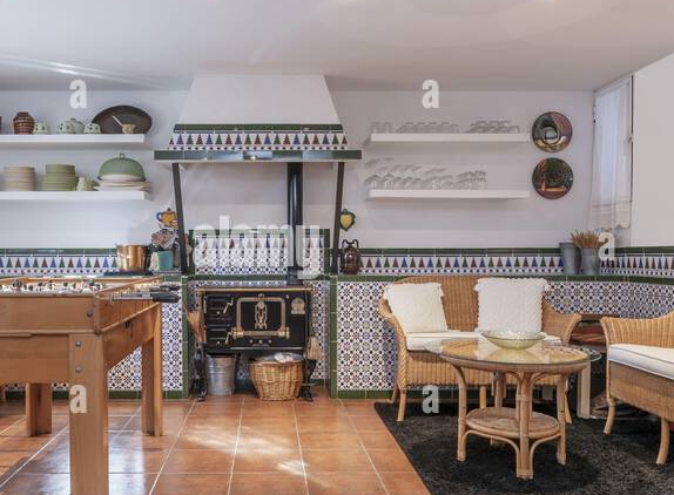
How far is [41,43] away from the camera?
467 cm

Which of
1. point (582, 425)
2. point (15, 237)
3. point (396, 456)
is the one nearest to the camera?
point (396, 456)

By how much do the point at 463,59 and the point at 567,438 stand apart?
2.94m

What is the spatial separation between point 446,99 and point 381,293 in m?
2.05

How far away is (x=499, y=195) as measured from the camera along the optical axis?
6.10 m

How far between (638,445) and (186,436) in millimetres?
2893

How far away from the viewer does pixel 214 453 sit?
3860 mm

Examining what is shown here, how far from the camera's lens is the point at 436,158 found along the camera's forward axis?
6.45 meters

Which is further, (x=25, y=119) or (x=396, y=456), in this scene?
(x=25, y=119)

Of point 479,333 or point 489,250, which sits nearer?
point 479,333

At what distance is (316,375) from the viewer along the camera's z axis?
5.84 metres

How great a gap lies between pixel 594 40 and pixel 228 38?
261cm

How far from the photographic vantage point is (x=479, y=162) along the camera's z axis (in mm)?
6520

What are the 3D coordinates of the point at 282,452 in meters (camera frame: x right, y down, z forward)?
(-0.35, 1.27, 3.95)

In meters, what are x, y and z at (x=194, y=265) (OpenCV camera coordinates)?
(-1.35, 0.19, 6.03)

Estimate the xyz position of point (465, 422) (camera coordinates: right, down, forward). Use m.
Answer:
(0.72, 1.02, 3.82)

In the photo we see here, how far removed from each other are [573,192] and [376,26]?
299cm

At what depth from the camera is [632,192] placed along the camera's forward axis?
239 inches

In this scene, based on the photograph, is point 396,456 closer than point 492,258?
Yes

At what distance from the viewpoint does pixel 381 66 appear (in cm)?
552

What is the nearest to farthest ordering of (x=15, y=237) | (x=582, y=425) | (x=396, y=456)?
(x=396, y=456) → (x=582, y=425) → (x=15, y=237)

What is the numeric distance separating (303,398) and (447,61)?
117 inches

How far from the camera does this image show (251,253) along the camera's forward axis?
6145 mm
